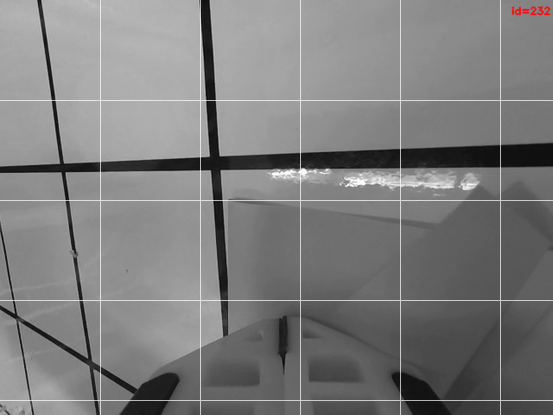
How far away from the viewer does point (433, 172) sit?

6.8 cm

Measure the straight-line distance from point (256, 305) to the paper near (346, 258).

3.3 cm

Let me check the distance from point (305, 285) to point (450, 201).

4.0 cm

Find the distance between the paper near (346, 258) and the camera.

8.0 cm

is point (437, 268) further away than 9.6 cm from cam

Nope

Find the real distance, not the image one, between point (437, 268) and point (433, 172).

1.9 cm

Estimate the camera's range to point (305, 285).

8.7 cm

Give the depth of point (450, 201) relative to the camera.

6.7 cm

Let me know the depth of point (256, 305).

9.9 cm

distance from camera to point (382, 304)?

7.6 cm

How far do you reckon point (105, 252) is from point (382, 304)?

12.0 cm

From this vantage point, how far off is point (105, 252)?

14.7 cm

